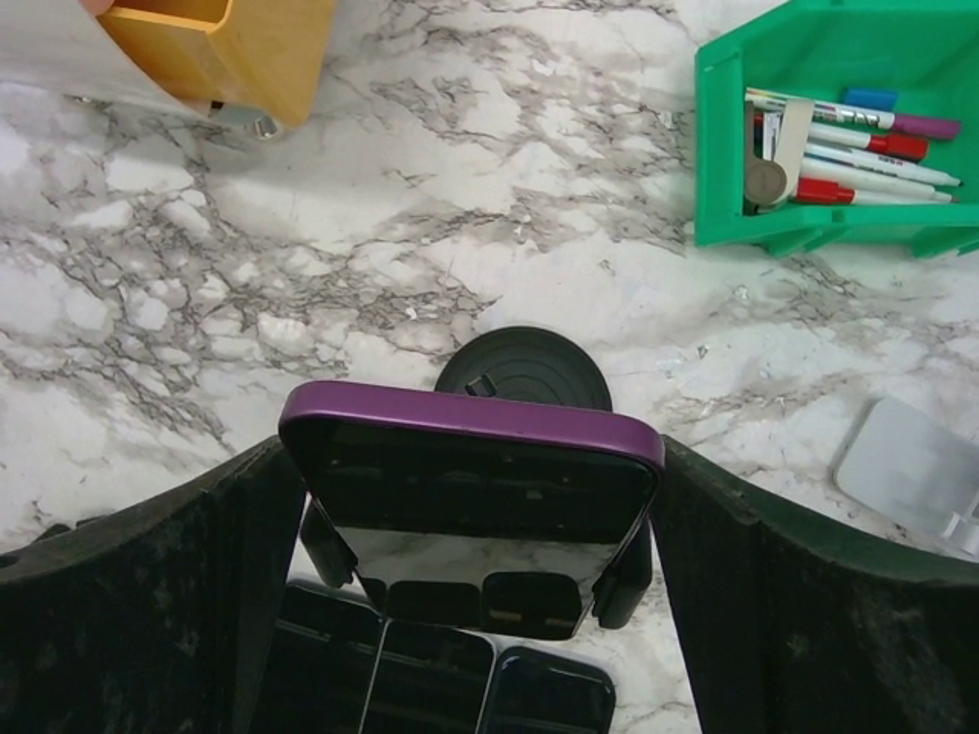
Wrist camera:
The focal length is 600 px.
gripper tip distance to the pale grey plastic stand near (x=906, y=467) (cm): 34.2
